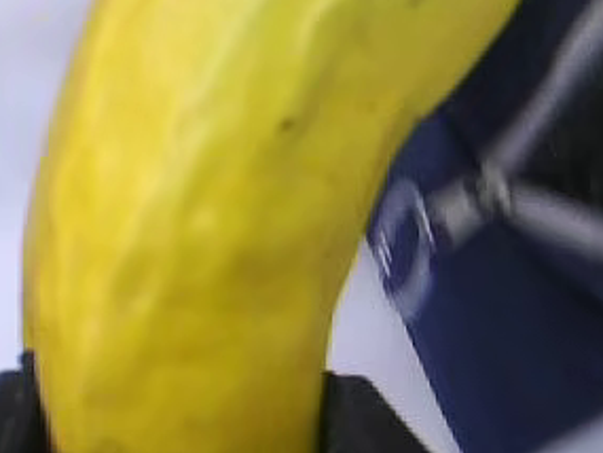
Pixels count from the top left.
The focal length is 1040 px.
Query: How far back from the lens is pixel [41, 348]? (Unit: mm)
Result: 101
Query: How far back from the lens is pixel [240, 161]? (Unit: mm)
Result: 88
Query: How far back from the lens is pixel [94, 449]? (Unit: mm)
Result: 94
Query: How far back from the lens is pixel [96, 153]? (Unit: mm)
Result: 94
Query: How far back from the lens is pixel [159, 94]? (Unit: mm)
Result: 90
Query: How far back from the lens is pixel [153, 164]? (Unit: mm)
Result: 90
